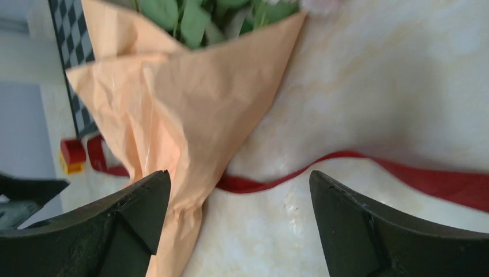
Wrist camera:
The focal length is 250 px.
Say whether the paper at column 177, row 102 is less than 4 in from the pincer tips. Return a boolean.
True
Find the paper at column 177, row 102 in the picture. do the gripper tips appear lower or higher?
Lower
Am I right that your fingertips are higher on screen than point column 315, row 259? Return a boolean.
True
